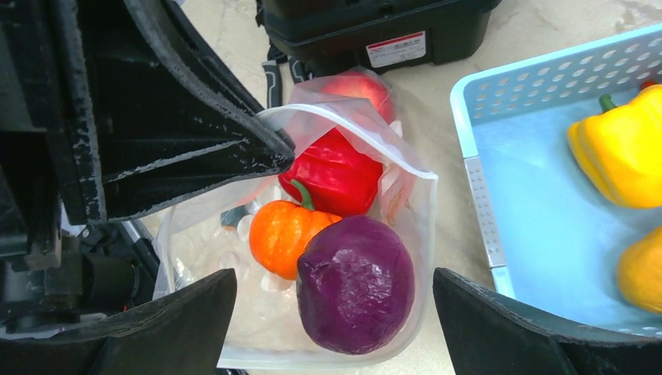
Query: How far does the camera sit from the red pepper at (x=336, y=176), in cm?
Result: about 27.2 cm
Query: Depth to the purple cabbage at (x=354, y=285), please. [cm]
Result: about 16.4 cm
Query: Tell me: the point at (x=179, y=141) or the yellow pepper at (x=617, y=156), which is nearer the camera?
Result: the point at (x=179, y=141)
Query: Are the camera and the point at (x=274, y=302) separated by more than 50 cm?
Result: no
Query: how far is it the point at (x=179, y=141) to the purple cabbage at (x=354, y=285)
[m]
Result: about 0.101 m
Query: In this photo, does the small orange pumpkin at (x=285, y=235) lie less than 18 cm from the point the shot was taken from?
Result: no
